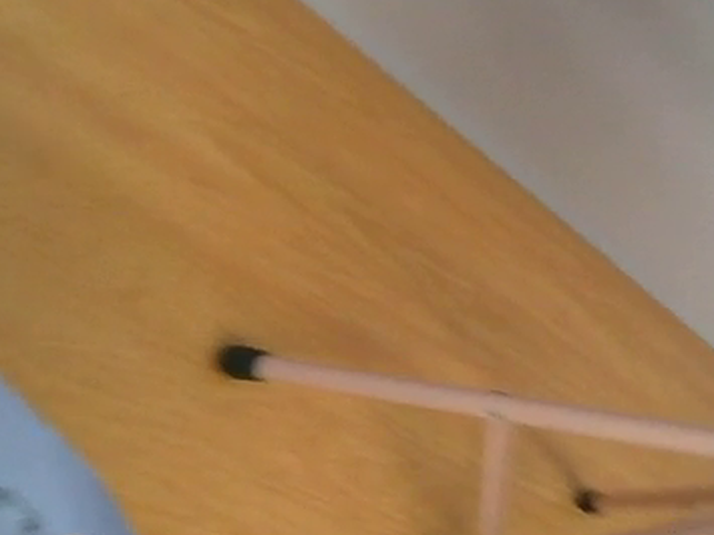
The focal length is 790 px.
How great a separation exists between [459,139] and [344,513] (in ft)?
1.28

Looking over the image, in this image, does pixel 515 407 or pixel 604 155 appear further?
pixel 604 155

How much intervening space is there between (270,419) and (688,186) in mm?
508

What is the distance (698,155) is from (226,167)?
17.99 inches

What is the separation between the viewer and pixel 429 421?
545mm

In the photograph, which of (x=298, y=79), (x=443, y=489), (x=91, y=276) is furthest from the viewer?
(x=298, y=79)

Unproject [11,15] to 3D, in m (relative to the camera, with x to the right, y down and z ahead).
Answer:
(-0.191, -0.139, 0.450)

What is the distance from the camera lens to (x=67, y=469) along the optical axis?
1.180 ft

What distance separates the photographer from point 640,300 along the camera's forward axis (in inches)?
33.81

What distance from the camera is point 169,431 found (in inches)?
16.04

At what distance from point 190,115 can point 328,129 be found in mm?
126

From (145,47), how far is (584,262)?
48.8 centimetres

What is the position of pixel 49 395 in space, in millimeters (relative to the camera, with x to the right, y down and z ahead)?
(-144, 60, 374)

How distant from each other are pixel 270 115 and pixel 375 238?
0.12m

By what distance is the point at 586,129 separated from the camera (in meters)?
0.72

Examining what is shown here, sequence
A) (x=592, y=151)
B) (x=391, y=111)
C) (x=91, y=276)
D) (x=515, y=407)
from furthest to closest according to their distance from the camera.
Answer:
(x=592, y=151) → (x=391, y=111) → (x=91, y=276) → (x=515, y=407)

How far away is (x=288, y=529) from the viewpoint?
0.43 m

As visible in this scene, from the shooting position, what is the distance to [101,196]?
43.9cm

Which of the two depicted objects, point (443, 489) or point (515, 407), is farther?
point (443, 489)

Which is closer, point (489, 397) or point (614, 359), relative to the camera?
point (489, 397)

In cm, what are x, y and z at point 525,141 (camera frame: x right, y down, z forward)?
(15.9, -11.7, 73.8)

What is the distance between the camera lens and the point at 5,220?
0.40m

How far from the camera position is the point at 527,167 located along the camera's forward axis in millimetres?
762
